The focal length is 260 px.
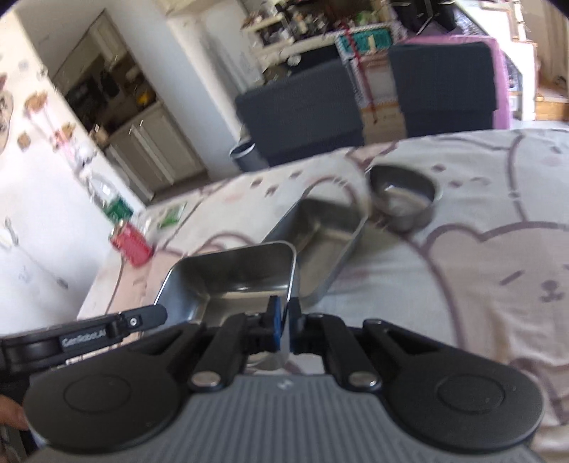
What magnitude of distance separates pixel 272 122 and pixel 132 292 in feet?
2.17

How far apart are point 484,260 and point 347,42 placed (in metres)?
1.74

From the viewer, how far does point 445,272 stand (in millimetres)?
261

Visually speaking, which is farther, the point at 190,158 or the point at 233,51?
the point at 190,158

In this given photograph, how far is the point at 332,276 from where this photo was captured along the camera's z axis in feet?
0.97

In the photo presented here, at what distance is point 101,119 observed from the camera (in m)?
2.33

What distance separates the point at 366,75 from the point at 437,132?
1.04 m

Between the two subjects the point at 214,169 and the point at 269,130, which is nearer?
the point at 269,130

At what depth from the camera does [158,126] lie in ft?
6.74

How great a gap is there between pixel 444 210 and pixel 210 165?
7.541 ft

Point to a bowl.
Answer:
[404,194]

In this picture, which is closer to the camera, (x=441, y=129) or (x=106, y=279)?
(x=106, y=279)

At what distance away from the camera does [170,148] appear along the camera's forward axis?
223.6 cm

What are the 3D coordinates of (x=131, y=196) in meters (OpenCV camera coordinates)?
(-0.778, -0.230, 1.167)

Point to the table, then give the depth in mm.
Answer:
[462, 285], 242 mm

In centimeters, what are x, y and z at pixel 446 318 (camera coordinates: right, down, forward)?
(16.9, 8.0, 22.9)

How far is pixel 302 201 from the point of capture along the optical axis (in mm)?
363

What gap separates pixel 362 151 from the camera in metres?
0.46

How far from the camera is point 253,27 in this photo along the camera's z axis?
143.3cm
